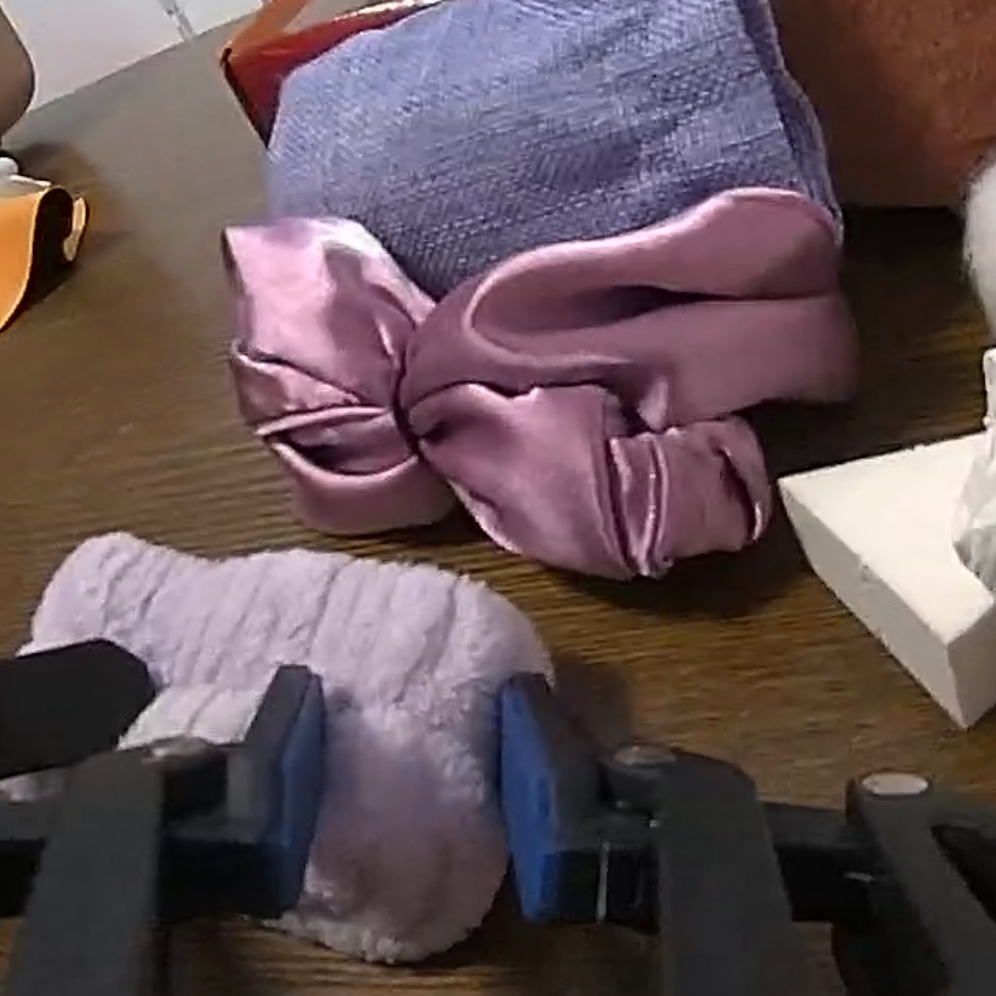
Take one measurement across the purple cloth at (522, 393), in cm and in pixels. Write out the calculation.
True size ≈ 11.7 cm
Endpoints: (242, 412), (855, 371)
Size in pixels = √((855 - 242)² + (412 - 371)²) = 614 px
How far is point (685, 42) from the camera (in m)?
0.192
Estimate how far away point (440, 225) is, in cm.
23.2
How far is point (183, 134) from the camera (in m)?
0.524
